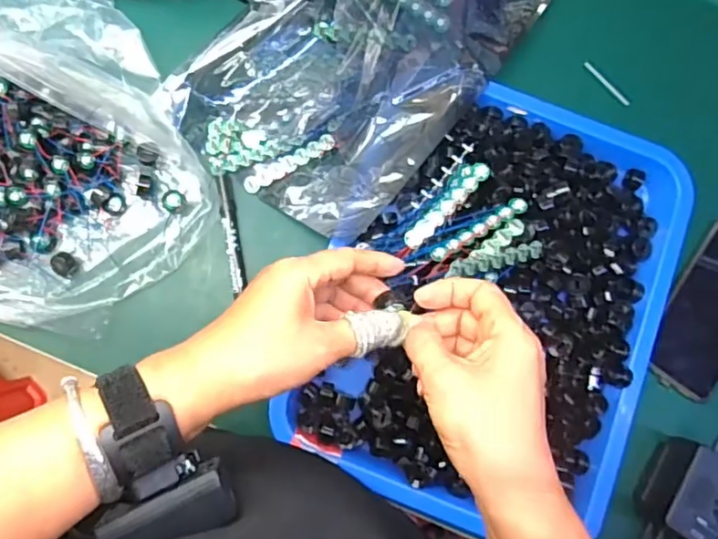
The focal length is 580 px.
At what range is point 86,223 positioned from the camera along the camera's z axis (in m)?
0.520

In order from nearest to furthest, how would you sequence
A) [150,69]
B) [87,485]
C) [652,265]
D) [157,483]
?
[87,485] → [157,483] → [150,69] → [652,265]

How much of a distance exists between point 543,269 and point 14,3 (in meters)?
0.567

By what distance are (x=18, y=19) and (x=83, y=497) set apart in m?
0.479

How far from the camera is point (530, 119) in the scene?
1.867ft

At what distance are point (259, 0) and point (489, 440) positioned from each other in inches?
16.53

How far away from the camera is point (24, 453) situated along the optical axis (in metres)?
0.256

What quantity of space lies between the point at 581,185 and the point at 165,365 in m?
0.414

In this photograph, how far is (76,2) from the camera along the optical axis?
52.1 cm

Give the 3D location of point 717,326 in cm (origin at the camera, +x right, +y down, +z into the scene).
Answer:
(33.5, 5.1, 60.2)

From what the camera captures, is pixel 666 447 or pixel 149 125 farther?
pixel 666 447

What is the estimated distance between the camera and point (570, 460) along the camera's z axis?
55.7 centimetres

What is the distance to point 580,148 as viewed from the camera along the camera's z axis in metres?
0.567

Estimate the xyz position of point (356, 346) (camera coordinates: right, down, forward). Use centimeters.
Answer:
(-0.3, 4.3, 33.9)

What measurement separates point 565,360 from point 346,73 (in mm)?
330

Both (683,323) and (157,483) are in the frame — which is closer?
(157,483)

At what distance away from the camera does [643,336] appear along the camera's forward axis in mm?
562

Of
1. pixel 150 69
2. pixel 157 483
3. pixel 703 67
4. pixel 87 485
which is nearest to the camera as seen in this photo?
pixel 87 485

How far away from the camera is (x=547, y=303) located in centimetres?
56.7

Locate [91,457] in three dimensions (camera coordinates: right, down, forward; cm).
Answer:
(-12.6, 8.8, 27.0)

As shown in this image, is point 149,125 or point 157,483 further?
point 149,125

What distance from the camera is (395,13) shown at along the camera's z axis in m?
0.534

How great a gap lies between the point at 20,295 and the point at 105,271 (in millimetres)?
82
